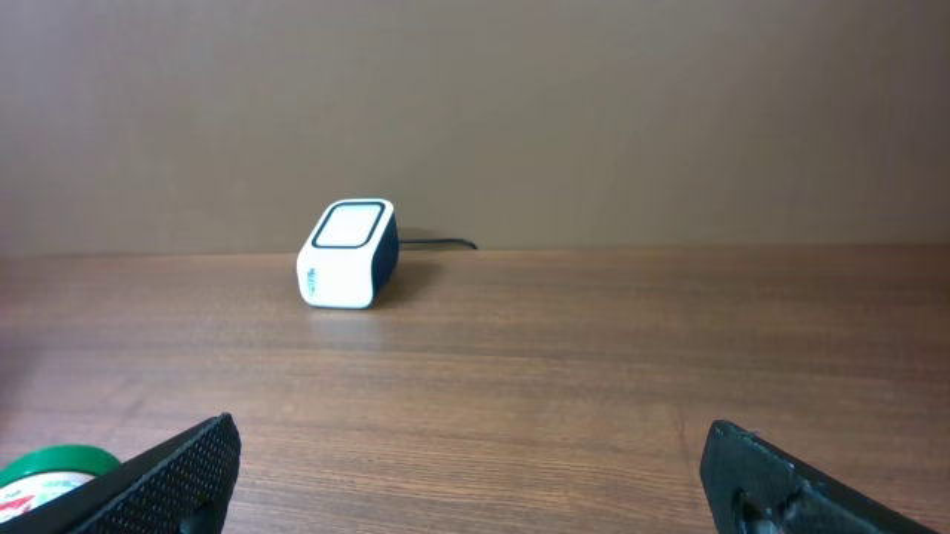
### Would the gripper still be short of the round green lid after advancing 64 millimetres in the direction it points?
Yes

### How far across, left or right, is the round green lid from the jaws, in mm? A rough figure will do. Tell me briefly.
Roughly 225 millimetres to the left.

